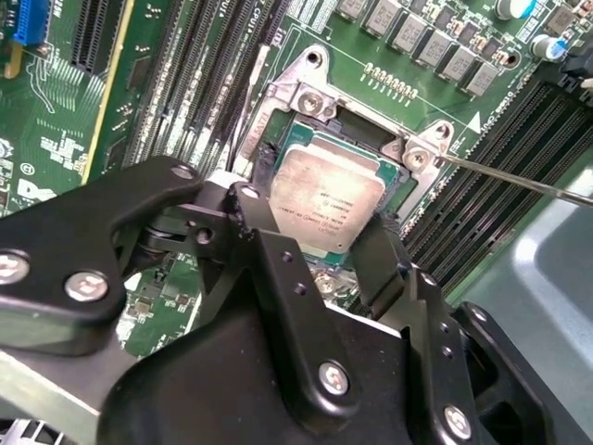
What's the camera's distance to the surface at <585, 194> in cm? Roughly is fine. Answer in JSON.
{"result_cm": 15}

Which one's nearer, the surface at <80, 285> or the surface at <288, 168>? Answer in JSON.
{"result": "surface at <80, 285>"}

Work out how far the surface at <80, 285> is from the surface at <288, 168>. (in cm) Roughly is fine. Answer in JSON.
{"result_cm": 9}

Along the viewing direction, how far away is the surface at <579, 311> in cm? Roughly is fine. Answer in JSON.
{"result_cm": 13}

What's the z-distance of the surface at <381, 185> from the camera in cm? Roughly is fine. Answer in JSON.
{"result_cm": 14}

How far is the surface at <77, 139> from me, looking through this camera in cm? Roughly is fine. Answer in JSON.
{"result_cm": 14}

